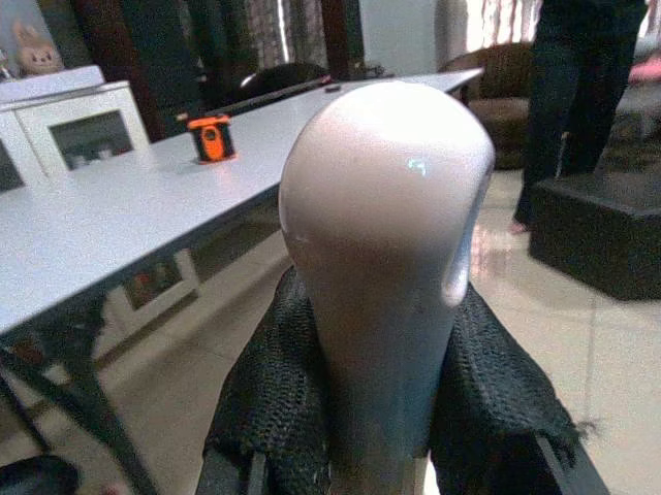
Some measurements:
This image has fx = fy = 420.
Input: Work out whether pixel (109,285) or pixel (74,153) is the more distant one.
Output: pixel (74,153)
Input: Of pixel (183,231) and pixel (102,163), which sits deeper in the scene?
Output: pixel (102,163)
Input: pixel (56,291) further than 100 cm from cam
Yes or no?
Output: no
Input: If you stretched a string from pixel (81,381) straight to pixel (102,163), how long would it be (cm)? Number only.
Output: 67.5
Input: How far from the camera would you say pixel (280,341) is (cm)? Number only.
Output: 6.4
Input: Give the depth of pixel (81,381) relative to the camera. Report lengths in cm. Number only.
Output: 47.6
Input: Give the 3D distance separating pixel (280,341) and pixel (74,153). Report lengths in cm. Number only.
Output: 133.3
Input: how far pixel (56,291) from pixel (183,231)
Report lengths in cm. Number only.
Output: 14.5
